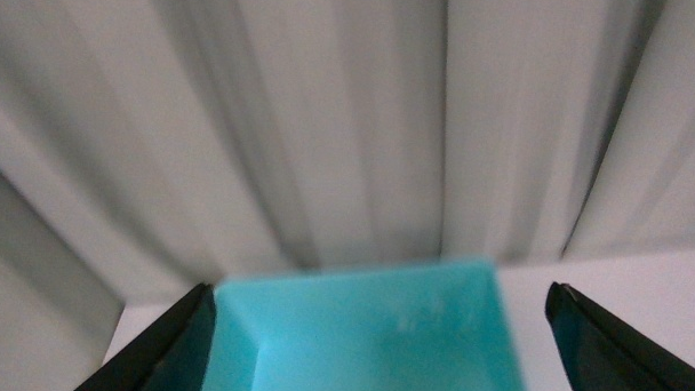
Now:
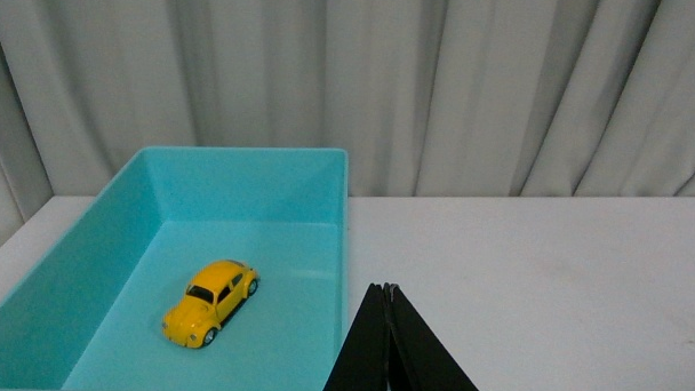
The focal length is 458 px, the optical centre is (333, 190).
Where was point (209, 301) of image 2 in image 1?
out of view
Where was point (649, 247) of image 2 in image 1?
out of view
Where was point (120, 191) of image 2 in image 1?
hidden
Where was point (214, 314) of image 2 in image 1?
out of view
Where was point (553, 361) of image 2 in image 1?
out of view
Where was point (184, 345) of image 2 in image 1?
out of view
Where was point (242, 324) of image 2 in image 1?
out of view
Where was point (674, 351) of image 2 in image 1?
out of view
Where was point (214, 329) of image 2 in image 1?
out of view
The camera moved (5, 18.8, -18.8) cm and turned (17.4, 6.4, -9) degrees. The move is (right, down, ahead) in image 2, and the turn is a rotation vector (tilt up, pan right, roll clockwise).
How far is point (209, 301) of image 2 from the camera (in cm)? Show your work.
Same point in image 1: out of view, so can't triangulate
Depth by eye ≈ 40.8 cm
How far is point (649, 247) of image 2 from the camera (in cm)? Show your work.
Same point in image 1: out of view, so can't triangulate
Depth by eye ≈ 54.7 cm
